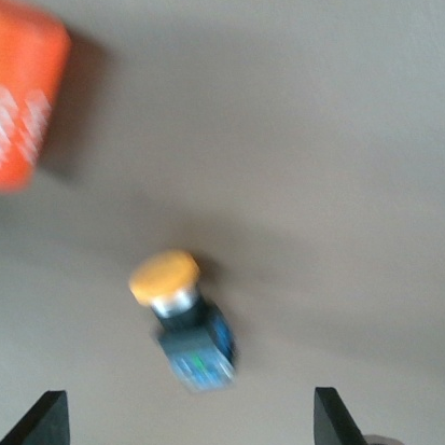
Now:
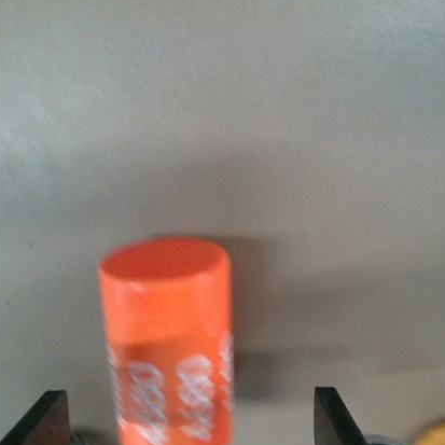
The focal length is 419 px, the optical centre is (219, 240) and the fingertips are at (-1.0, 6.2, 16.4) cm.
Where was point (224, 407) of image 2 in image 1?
[20, 153]
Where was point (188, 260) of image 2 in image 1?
[23, 16]
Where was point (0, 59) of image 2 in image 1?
out of view
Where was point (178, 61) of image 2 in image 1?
out of view
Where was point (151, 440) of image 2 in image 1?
out of view
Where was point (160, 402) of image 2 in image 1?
out of view
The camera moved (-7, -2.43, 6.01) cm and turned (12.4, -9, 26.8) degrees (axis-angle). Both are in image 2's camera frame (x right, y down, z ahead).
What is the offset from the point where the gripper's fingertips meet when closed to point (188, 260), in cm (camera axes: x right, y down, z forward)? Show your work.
Same point in image 1: (23, 16)
Lens distortion: small
Corrected for the turn = (23, 16) rotated by (-12.4, 9, -26.8) degrees = (57, 211)
Parallax in x = 57 − 188 = -131 px
Pixels from centre = 57 − 219 = -162 px
Depth = (focal length × move right − pixels from centre × move ahead) / parallax = (419 × (-7) − (-162) × 6.01) / (-131) = (-2933 − (-973.62)) / (-131) = -1959.38 / (-131) = 15.0 cm
Right of the camera = (x − centre x) × depth / focal length = (188 − 219) × 15.0 / 419 = -1.1 cm
Down from the camera = (y − centre y) × depth / focal length = (260 − 240) × 15.0 / 419 = 0.7 cm
Offset = (right, down, depth) − fingertips = (-1.1, 0.7, 15.0) − (-1.0, 6.2, 16.4) = (-0.1, -5.5, -1.4) cm
Between the fingers? no
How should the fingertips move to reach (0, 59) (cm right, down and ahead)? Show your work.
Same point in image 1: out of view, so can't triangulate
Depth ≈ 15.4 cm
Right of the camera ≈ -8.2 cm
Down from the camera ≈ -6.7 cm
Offset = (right, down, depth) − fingertips = (-8.2, -6.7, 15.4) − (-1.0, 6.2, 16.4) = (-7.2, -12.9, -1.0) cm
Between the fingers? no
